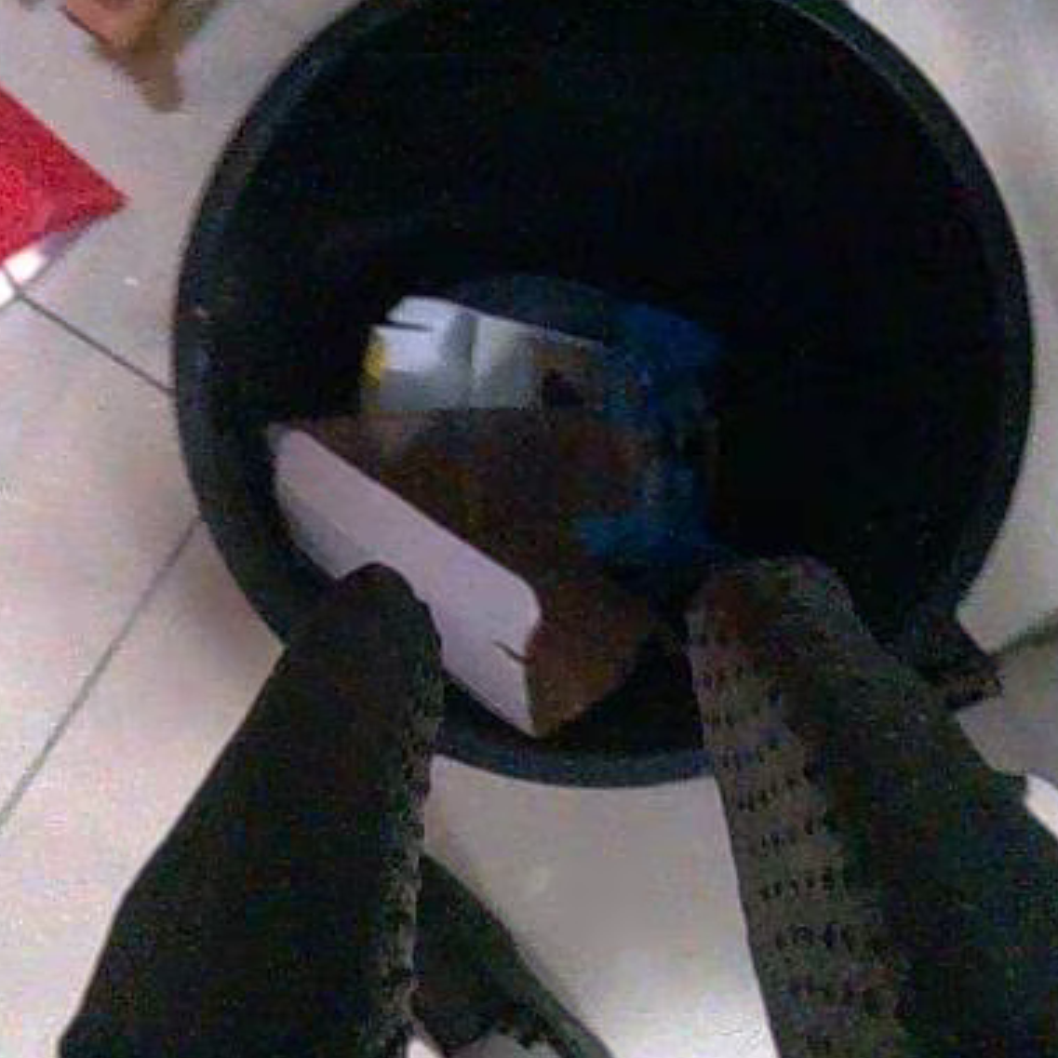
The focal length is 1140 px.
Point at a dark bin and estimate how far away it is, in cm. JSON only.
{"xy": [646, 118], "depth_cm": 42.5}
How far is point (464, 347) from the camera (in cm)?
49.1
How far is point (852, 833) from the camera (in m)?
0.067
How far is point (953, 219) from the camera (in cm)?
35.2
